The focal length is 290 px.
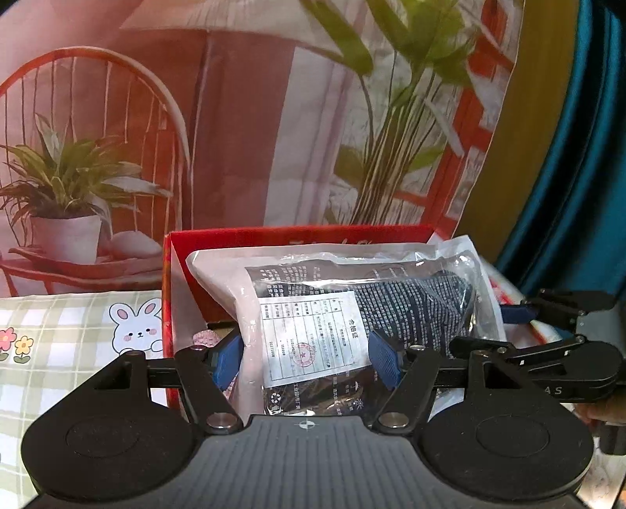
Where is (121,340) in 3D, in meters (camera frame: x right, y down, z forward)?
(-0.212, 0.090, 0.272)

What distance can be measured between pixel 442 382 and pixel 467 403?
1.10 inches

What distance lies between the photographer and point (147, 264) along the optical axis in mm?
432

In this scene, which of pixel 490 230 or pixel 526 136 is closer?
pixel 526 136

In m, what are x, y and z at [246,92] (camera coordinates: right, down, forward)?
(-0.079, -0.216, 0.319)

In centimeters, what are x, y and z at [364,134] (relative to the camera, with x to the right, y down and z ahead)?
(8.2, -18.8, 39.3)

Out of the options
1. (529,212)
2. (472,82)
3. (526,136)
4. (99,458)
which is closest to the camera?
(99,458)

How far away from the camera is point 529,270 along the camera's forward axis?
653mm

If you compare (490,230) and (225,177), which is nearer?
(225,177)

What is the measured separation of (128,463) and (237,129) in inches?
15.00

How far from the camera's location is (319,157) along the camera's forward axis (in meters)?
0.401

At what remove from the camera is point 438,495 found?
3.4 centimetres

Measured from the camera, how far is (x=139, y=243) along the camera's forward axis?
0.408 m

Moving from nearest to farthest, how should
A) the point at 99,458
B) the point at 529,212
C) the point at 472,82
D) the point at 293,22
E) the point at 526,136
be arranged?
the point at 99,458 → the point at 293,22 → the point at 472,82 → the point at 526,136 → the point at 529,212

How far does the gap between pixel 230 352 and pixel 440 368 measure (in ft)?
0.268

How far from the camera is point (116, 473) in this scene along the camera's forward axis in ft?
0.113

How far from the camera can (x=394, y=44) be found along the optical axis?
0.308 m

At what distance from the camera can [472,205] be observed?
1.792 feet

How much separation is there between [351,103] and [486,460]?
414mm

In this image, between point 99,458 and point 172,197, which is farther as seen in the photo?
point 172,197

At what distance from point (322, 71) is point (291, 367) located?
13.89 inches

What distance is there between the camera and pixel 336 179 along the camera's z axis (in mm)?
430

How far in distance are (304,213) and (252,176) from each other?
0.106m
